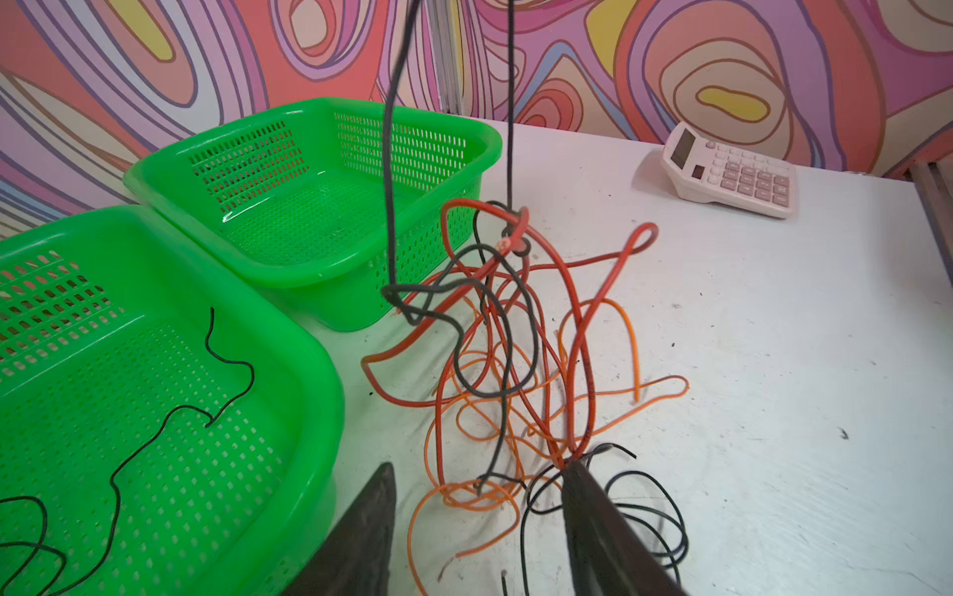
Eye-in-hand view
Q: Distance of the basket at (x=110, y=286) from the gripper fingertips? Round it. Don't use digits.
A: Forty-one centimetres
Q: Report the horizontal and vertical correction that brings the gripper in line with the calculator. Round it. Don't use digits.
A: Twenty-eight centimetres to the right / three centimetres up
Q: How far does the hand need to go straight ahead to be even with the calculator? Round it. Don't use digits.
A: Thirty-four centimetres
